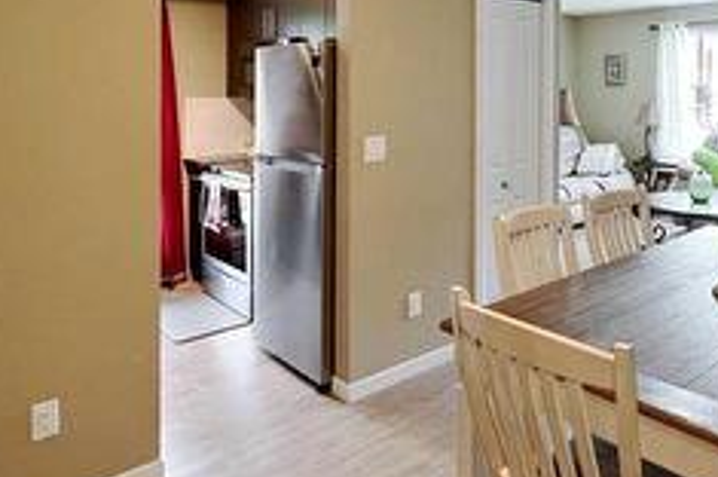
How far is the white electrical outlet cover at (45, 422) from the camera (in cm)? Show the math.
Endpoints: (45, 399), (45, 440)
Physical span ≈ 12.6 cm
Apparent span = 440 - 399 = 41 px
Focal length ≈ 680 px
Distance = focal length · physical span / apparent span = 680 · 12.6 / 41 = 209.0 cm
